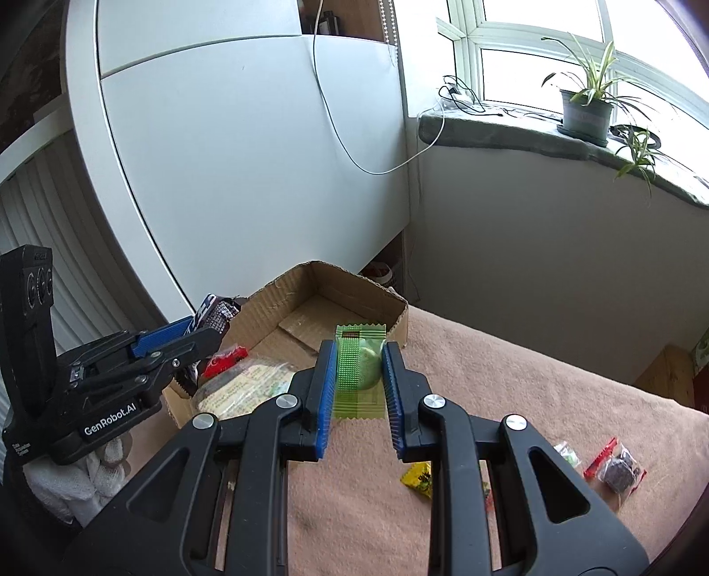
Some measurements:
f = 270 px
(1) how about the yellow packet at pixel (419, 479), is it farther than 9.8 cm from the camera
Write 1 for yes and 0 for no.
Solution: 1
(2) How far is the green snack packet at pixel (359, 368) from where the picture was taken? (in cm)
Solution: 11.5 cm
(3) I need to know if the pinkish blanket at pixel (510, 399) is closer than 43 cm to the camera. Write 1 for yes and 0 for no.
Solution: 1
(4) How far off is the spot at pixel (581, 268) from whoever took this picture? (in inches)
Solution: 20.3 in
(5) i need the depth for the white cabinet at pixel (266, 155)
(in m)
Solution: 0.350 m
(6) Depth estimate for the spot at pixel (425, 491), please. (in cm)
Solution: 18.0 cm
